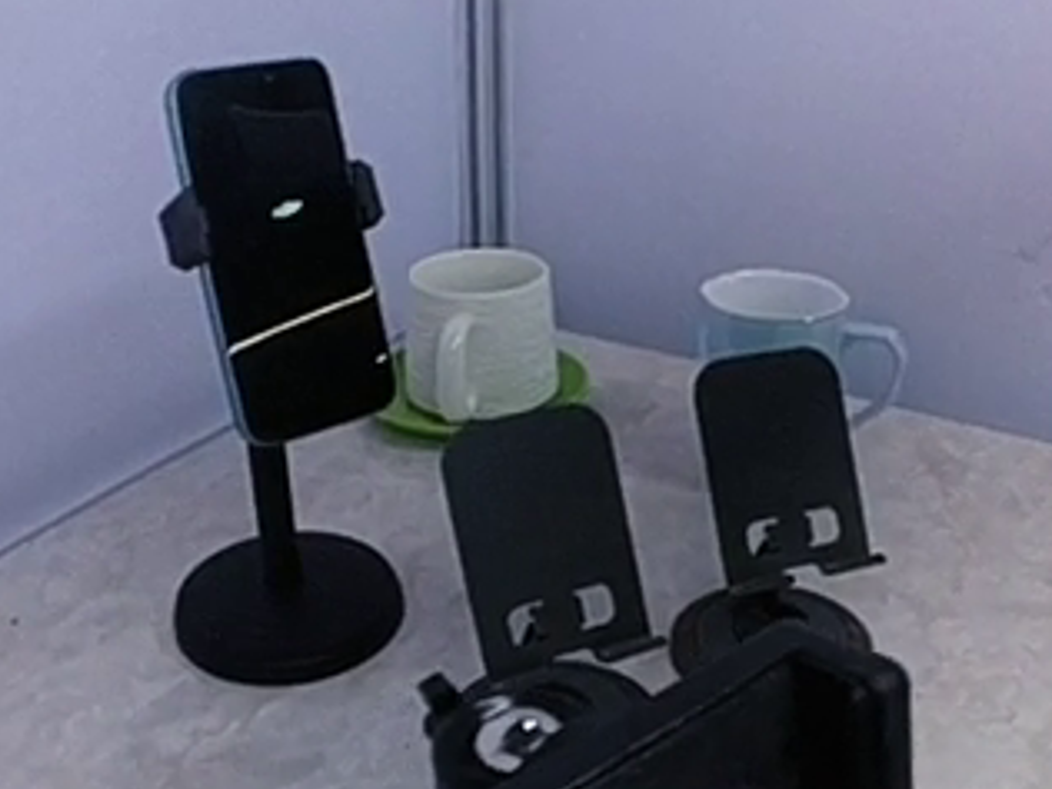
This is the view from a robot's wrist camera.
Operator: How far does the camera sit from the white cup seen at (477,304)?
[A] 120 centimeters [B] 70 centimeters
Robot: [B]
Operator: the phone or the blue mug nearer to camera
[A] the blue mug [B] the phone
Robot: [B]
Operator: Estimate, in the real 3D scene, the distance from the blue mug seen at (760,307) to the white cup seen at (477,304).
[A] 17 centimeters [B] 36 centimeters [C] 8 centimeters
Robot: [A]
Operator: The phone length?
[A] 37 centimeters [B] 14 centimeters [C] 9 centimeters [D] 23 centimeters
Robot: [B]
